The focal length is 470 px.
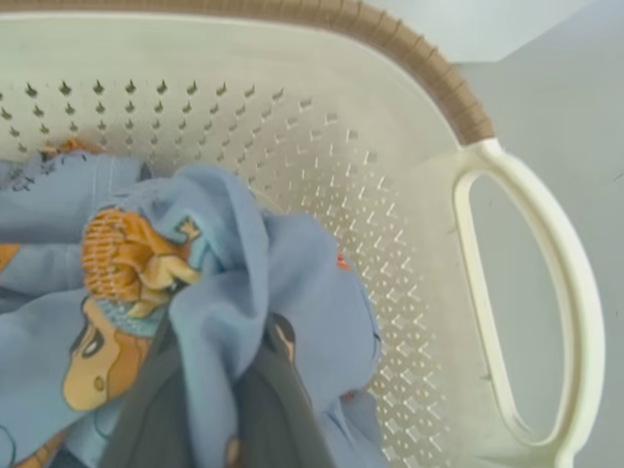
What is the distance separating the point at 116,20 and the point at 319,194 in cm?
11.6

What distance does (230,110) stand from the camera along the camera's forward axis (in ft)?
0.580

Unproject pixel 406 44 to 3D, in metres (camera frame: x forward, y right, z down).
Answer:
(0.150, 0.030, -0.060)

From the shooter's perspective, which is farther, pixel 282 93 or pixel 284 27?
pixel 282 93

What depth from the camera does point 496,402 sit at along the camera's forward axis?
0.173 meters

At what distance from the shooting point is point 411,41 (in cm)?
15.0

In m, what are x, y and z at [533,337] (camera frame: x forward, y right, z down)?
(0.334, 0.141, 0.066)

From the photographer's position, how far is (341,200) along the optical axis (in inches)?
8.20

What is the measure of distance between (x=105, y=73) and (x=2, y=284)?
0.077 metres

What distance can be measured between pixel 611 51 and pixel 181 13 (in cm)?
40.6

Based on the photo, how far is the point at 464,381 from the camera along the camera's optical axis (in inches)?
7.15

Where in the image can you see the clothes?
(5, 320)

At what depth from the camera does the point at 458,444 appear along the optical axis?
18.4 cm

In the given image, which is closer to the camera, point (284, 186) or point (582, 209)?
point (284, 186)

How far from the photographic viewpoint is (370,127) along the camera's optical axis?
177 millimetres

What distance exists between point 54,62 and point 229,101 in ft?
0.210

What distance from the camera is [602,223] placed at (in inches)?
14.67

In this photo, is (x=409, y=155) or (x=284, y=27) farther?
(x=409, y=155)
